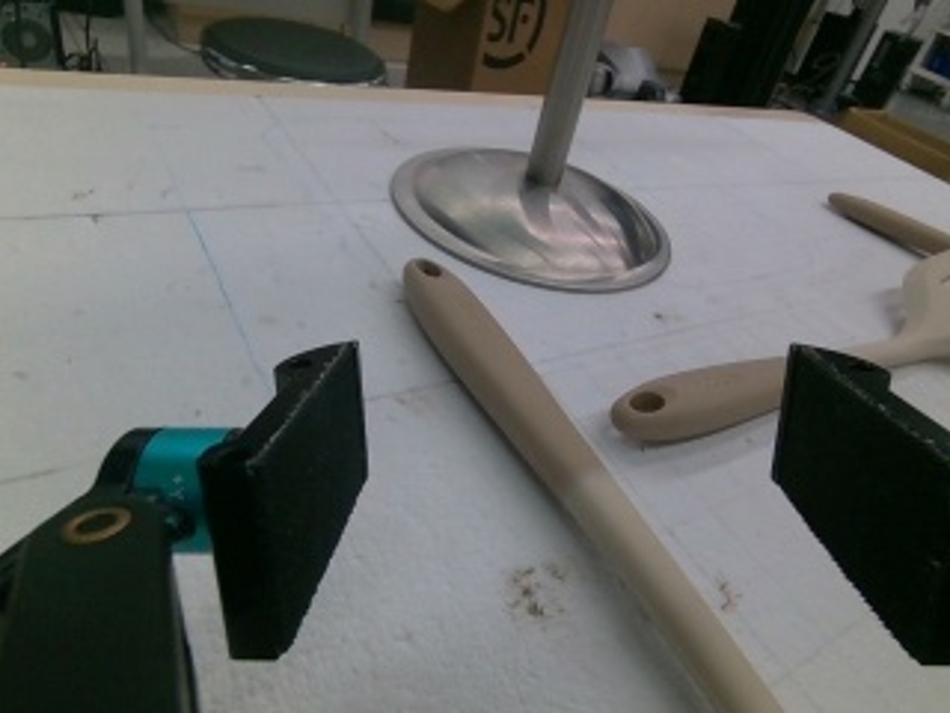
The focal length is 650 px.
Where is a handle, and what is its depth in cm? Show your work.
Pixel: (494, 372)
Edges: (567, 507), (611, 473)
Size in the image = √((611 − 567)² + (507 − 473)²) = 56 px
True size ≈ 1.6 cm
Distance from the camera = focal length × true size / size in the image = 650 × 1.6 / 56 = 18.6 cm
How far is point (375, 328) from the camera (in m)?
0.234
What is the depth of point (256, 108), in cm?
36.1
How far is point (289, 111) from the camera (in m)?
0.367
